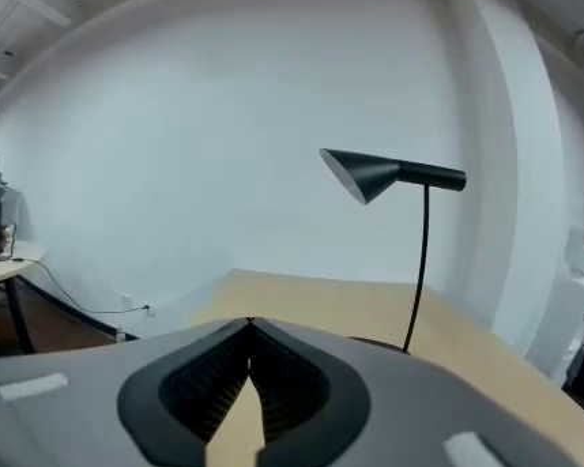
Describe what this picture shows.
A wide-angle view past a gripper's dark fingers shows a dark desk lamp with a cone-shaped shade on a light wood-coloured table, with white walls behind it and part of another table with a cable at the left.
Tell me which of the point at [66, 226] and the point at [411, 108] sits nearer to the lens. Answer in a sentence.
Weighing the point at [66, 226] against the point at [411, 108] for camera distance, the nearer is the point at [411, 108].
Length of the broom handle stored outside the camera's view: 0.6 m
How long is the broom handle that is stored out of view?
0.6 m
Need depth of the lamp at pixel [409, 173] from the camera. Answer in a sentence.
Seen from the camera, the lamp at pixel [409, 173] lies at a depth of 368 millimetres.
Please tell me the depth of the point at [206, 203] as seen from the camera. Answer in a sentence.
Measured from the camera, the point at [206, 203] is 921 millimetres away.
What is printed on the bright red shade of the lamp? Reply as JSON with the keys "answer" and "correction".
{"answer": null, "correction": "The lamp's shade is not bright red; it is dark, nearly black, on the outside, and no print can be seen on it."}
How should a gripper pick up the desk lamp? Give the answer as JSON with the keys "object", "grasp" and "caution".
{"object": "desk lamp", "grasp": "Close the fingers gently around the thin upright stem, low down near the base.", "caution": "Lift slowly and keep it upright, since the head sticks out to one side and could make it tip."}
